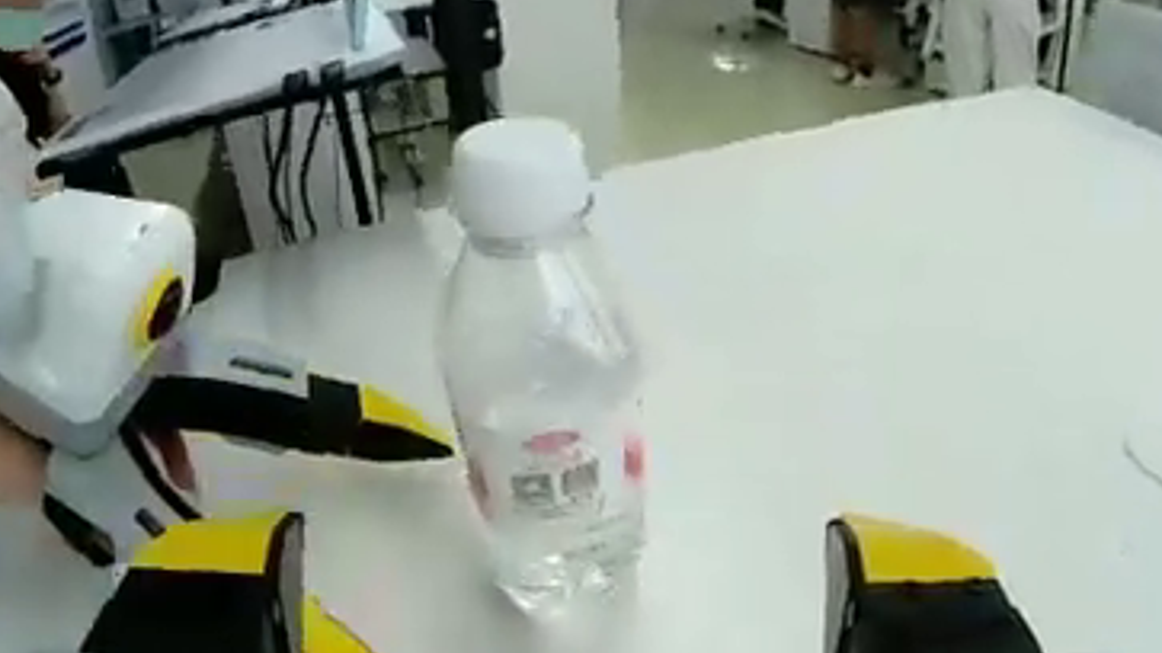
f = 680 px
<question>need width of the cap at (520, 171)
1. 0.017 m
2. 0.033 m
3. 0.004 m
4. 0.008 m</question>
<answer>2</answer>
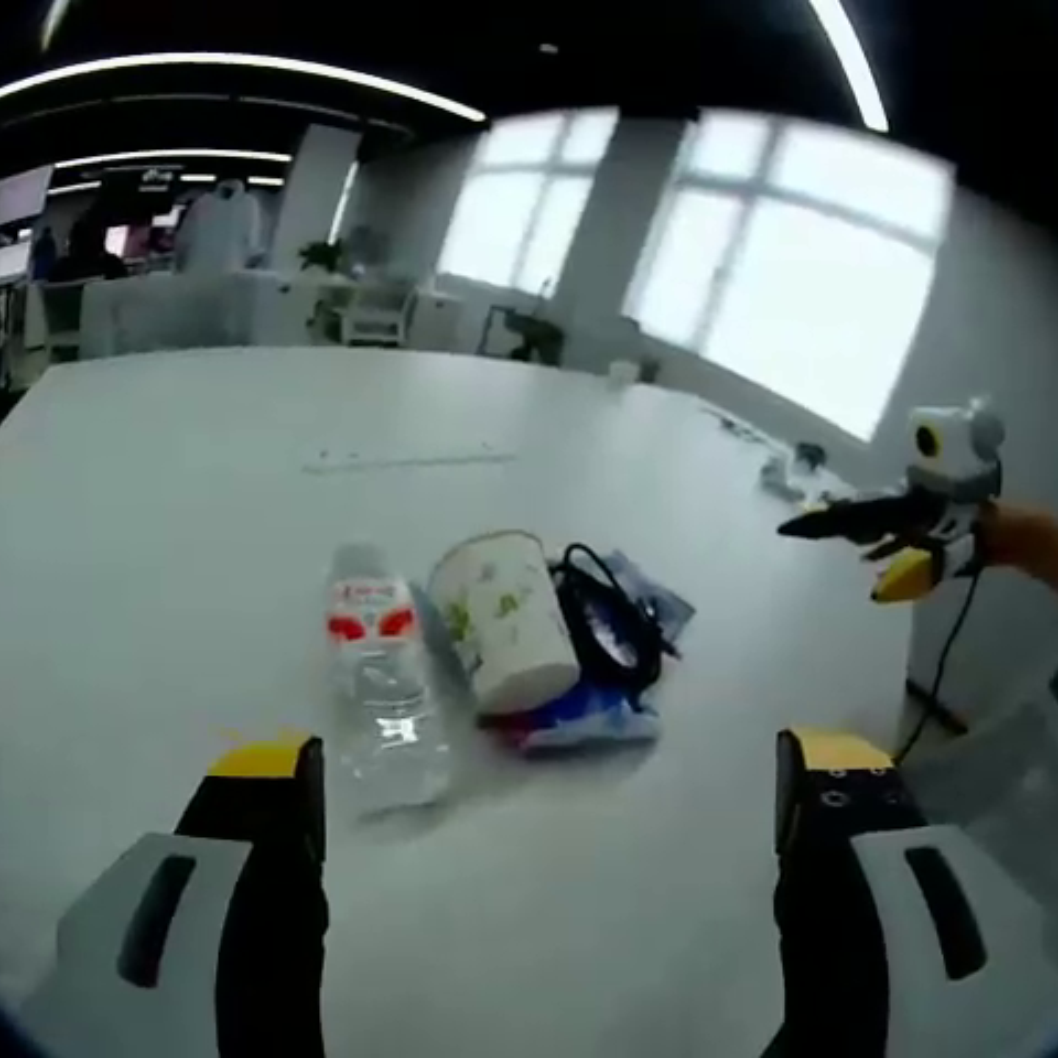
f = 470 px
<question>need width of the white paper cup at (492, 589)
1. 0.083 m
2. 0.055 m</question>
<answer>2</answer>
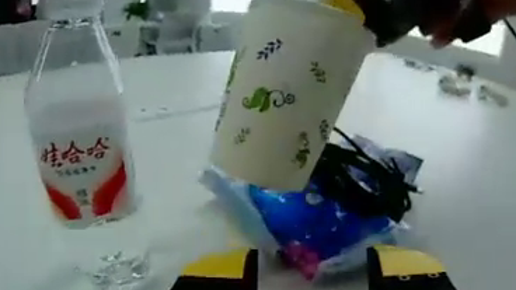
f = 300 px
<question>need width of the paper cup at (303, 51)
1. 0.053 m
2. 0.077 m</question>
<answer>1</answer>
